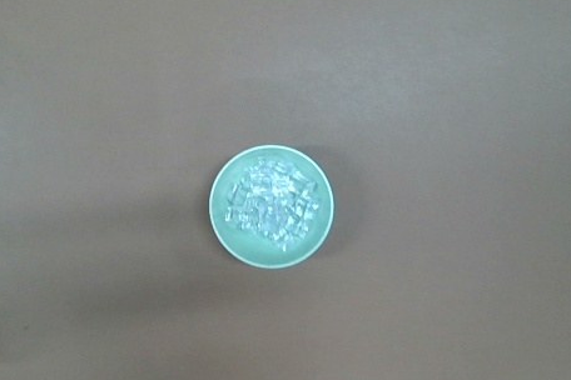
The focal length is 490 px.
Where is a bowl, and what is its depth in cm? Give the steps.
Pixel: (217, 213)
Edge pixels: (209, 206), (333, 206)
Apparent size = 333 − 209 = 124 px
True size ≈ 13.6 cm
Depth = focal length × true size ÷ apparent size = 490 × 13.6 ÷ 124 = 53.7 cm
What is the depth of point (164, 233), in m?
0.58
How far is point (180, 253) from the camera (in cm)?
58.7
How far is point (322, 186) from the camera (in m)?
0.53
